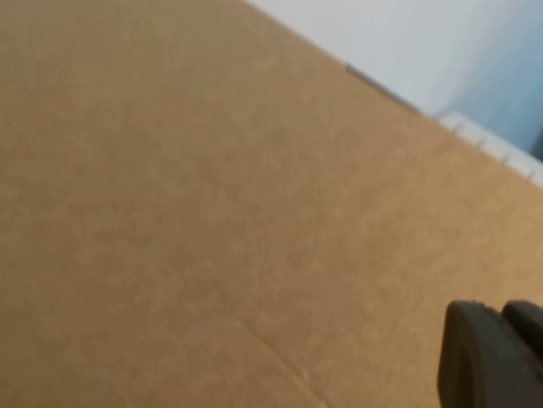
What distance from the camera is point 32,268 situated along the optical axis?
202 millimetres

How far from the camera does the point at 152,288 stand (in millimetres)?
203

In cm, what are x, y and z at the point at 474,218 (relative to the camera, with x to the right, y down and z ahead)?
(8.7, 0.6, 26.0)

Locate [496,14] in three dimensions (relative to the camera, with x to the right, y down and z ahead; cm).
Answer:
(26.6, -22.4, 72.7)

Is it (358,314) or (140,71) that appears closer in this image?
(358,314)

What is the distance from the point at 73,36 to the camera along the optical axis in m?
0.310

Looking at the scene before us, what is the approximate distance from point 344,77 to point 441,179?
0.275 ft

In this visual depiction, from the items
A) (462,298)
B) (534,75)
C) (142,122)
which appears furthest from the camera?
(534,75)

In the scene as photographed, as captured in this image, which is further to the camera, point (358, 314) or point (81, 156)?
point (81, 156)

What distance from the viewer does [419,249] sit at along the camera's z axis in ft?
0.786

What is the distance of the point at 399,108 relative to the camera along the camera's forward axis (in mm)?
314

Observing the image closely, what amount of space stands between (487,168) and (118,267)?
0.180 meters

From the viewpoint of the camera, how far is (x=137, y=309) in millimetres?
196

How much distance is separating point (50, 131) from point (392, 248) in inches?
5.83

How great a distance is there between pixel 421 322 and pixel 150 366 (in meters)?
0.094

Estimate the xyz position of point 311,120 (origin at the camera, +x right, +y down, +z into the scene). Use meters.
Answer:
(0.019, -0.040, 0.292)

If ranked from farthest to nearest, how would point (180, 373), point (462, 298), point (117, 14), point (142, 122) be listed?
point (117, 14)
point (142, 122)
point (462, 298)
point (180, 373)

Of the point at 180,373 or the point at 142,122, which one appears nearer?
the point at 180,373

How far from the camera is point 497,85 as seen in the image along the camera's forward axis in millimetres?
847

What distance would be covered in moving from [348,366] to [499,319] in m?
0.097

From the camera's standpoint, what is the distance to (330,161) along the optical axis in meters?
0.273

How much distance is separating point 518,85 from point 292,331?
81.4 cm

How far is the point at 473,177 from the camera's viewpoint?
28.3cm
